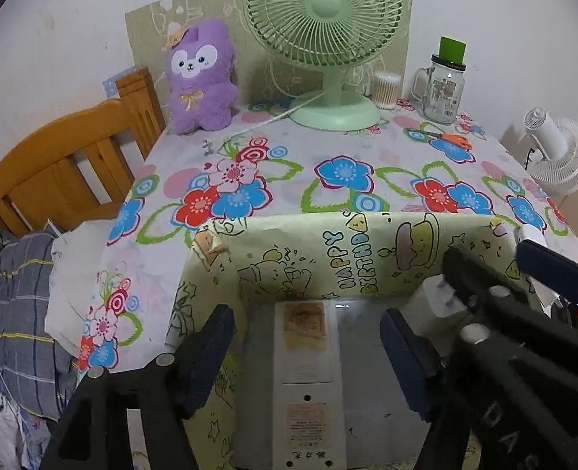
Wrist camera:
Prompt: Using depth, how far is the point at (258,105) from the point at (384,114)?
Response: 26.1cm

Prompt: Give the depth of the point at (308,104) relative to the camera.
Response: 42.9cm

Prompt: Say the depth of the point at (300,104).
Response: 42.9cm

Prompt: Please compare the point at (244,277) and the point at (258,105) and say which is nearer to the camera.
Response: the point at (244,277)

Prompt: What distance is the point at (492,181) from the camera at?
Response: 30.4cm

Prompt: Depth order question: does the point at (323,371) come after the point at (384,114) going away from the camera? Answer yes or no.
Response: no

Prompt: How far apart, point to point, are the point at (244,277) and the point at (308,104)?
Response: 37.8cm

